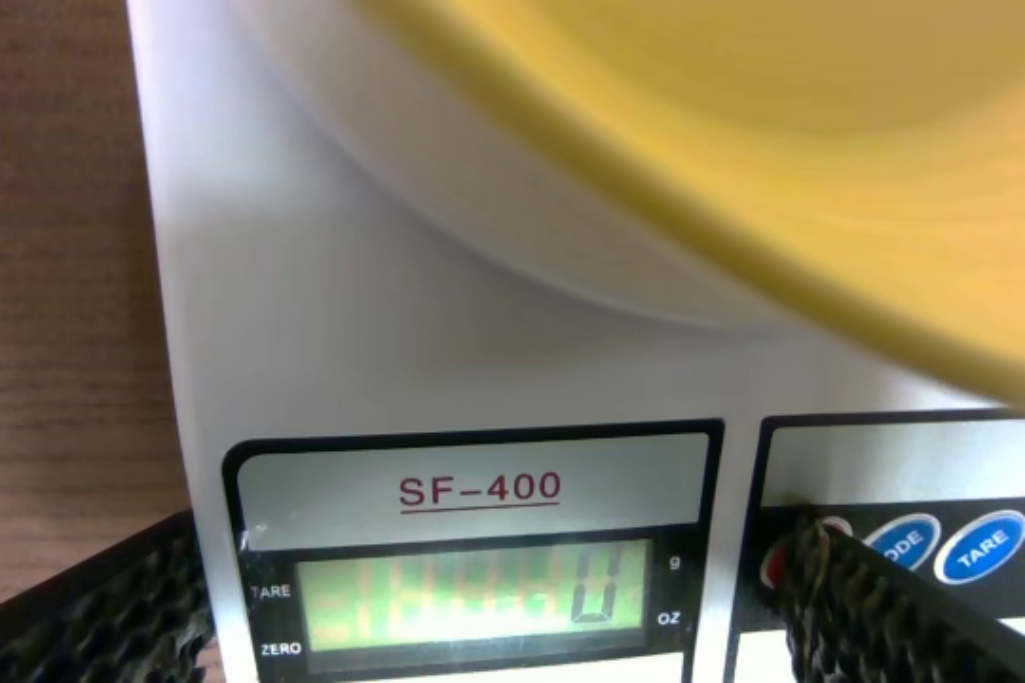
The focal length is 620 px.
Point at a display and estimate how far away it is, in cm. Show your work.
Pixel: (547, 589)
Opposite edges: (304, 607), (645, 584)
Apparent size = sqrt((645 - 304)^2 + (607 - 584)^2) = 342 px
Real size ≈ 5.0 cm
Distance = focal length * real size / apparent size = 620 * 5.0 / 342 = 9.1 cm
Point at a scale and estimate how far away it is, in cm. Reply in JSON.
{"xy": [483, 454], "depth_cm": 8.3}
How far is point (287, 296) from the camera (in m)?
0.07
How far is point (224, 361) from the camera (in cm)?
7.6
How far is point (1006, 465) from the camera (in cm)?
9.2
